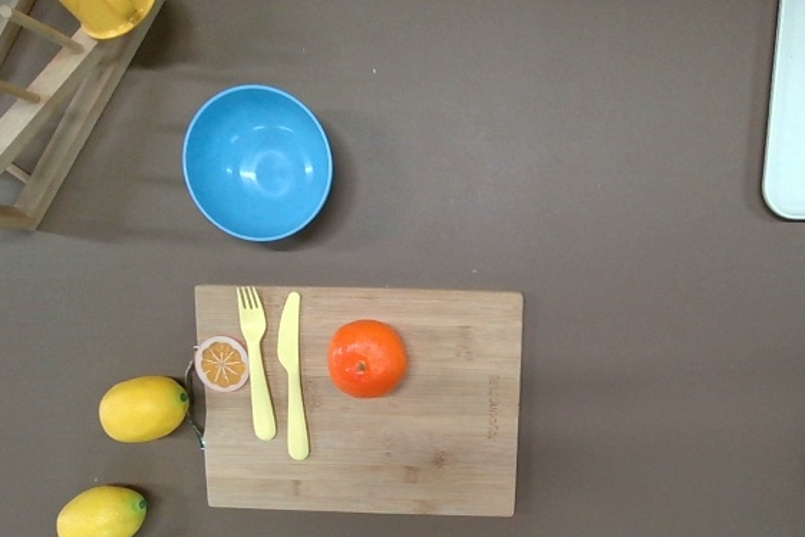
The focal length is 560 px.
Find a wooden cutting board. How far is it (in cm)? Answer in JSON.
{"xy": [428, 448], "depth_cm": 58.6}
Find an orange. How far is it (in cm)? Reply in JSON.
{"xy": [368, 358], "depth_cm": 50.9}
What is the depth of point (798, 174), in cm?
54.0
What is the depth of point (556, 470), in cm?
59.7
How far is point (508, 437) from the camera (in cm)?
58.4
